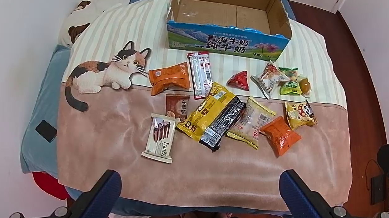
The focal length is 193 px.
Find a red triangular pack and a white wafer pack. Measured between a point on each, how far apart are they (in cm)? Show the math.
Red triangular pack: at (240, 81), depth: about 52.7 cm
White wafer pack: at (159, 134), depth: about 49.3 cm
Offset across the image: about 26.0 cm
Depth offset = 52.7 - 49.3 = 3.4 cm
Distance = sqrt(offset across the image^2 + depth offset^2) = sqrt(26.0^2 + 3.4^2) = 26.2 cm
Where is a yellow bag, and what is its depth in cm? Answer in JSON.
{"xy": [205, 113], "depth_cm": 50.9}
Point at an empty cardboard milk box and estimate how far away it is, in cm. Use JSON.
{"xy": [226, 12], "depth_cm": 61.9}
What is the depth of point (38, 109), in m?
0.776
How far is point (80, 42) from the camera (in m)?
0.565
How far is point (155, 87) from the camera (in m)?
0.530
